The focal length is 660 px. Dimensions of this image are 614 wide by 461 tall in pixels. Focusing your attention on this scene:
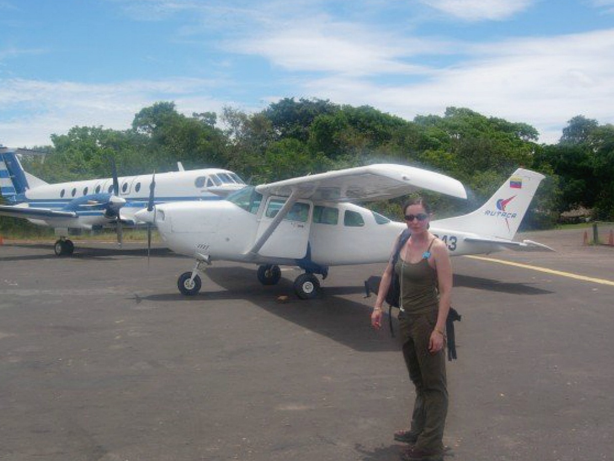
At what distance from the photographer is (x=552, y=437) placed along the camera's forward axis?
17.9 ft

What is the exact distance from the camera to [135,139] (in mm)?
71161

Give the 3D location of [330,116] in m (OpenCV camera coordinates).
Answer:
(1.95, -9.37, 54.72)

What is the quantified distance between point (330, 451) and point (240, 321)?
563cm

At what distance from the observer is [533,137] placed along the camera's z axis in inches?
2891

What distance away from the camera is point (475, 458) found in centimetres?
505

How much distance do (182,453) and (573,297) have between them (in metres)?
10.0

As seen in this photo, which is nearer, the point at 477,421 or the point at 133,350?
the point at 477,421

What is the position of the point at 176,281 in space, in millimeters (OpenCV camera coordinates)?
(-3045, 1189, 15478)

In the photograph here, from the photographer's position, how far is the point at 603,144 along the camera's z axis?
59.5 metres

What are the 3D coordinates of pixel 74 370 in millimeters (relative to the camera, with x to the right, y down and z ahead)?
(-2701, 1624, 7732)

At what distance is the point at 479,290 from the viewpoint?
14.0 metres

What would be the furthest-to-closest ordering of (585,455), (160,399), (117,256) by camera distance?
1. (117,256)
2. (160,399)
3. (585,455)

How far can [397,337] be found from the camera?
9.54 meters

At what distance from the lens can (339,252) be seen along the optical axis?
13.6 m

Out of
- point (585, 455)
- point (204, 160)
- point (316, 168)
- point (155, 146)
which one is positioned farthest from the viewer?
point (155, 146)

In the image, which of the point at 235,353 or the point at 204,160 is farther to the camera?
the point at 204,160

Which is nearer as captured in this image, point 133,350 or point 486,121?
point 133,350

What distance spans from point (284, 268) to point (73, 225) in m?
9.82

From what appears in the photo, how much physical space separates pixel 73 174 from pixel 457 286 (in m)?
32.6

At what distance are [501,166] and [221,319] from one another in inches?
1403

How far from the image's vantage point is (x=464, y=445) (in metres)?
5.32

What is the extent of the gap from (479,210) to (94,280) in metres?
9.22
